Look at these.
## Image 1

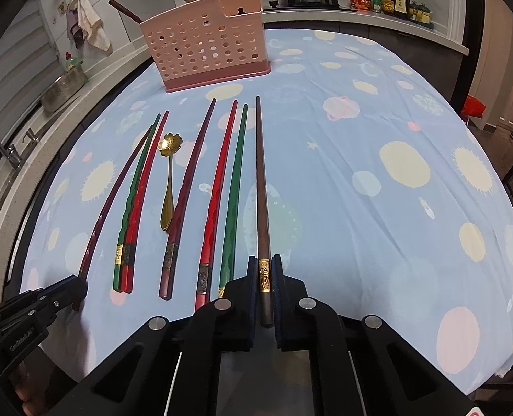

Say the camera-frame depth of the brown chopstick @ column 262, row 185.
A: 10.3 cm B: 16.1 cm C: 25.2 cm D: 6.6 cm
B: 16.1 cm
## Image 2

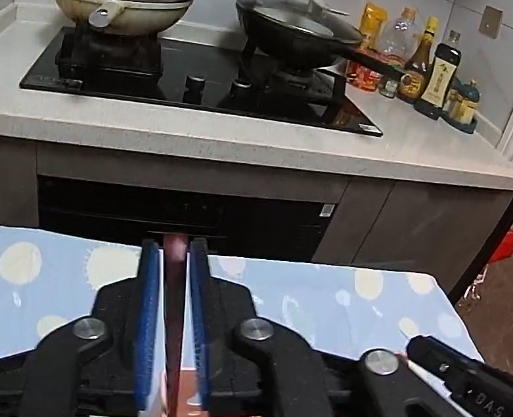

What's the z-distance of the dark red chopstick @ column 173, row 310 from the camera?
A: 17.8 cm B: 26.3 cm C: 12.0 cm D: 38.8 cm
C: 12.0 cm
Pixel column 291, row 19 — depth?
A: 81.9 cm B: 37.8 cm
A: 81.9 cm
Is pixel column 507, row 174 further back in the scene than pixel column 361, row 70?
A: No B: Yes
A: No
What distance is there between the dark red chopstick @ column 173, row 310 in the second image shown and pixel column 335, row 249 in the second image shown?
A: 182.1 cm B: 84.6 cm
B: 84.6 cm
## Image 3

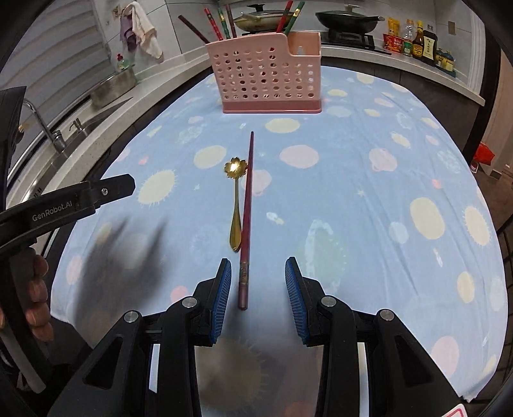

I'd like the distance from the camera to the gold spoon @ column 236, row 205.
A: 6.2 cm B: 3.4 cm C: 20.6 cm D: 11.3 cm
C: 20.6 cm
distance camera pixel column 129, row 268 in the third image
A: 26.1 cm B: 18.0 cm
B: 18.0 cm
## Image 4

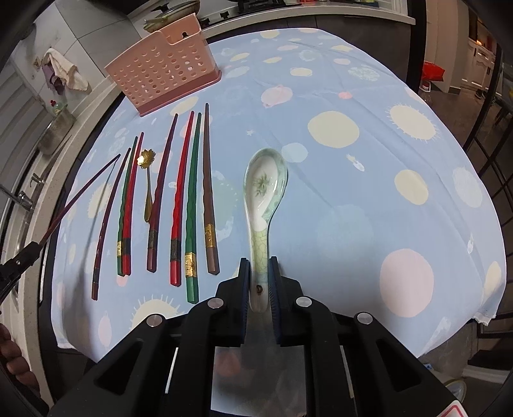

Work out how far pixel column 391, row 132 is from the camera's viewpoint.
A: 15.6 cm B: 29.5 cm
A: 15.6 cm
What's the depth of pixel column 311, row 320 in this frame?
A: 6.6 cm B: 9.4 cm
A: 6.6 cm
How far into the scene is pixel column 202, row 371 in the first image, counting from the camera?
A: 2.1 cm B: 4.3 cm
B: 4.3 cm
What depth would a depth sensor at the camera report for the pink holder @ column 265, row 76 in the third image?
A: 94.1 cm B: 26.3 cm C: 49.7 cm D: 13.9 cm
B: 26.3 cm
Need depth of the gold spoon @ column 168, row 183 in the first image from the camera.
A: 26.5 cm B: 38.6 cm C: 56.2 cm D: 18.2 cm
D: 18.2 cm
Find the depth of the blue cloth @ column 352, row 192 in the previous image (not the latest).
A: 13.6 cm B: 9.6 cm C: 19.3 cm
C: 19.3 cm
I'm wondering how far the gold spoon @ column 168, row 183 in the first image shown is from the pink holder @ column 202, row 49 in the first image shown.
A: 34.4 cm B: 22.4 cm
B: 22.4 cm
